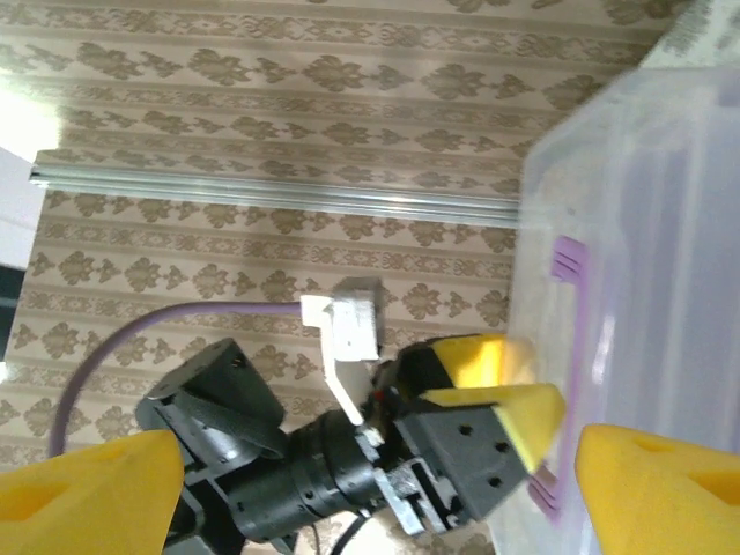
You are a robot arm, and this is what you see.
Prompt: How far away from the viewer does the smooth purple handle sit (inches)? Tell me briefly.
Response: Roughly 8.2 inches.

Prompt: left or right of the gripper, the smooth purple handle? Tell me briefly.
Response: Right!

